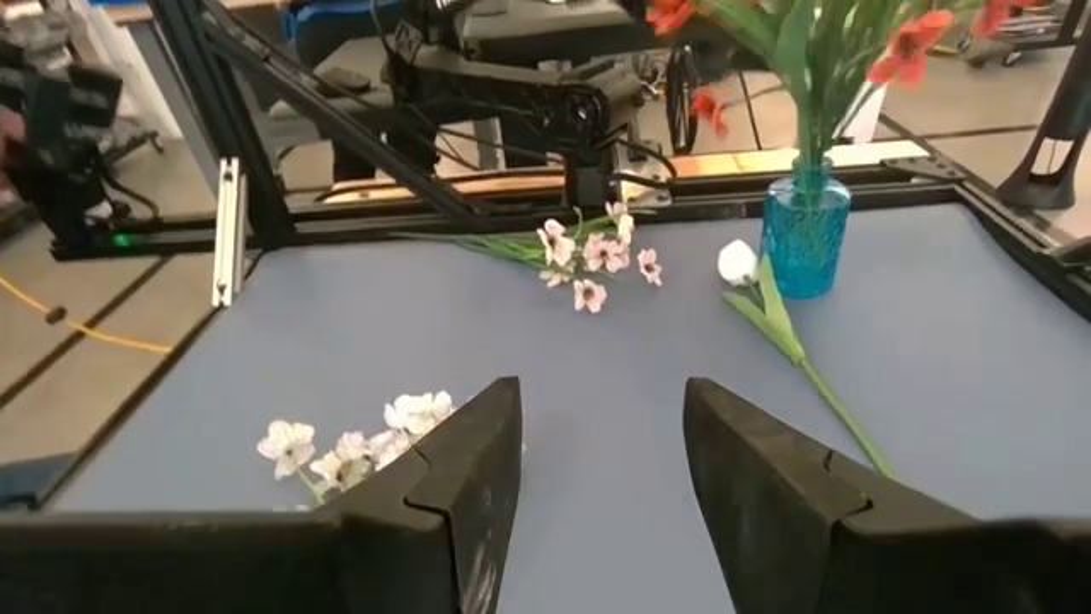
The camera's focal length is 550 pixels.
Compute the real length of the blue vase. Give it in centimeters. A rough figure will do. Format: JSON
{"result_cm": 11}
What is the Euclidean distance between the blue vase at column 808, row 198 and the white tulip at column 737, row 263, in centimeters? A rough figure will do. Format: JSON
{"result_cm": 8}
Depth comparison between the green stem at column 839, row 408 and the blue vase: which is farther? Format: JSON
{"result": "blue vase"}
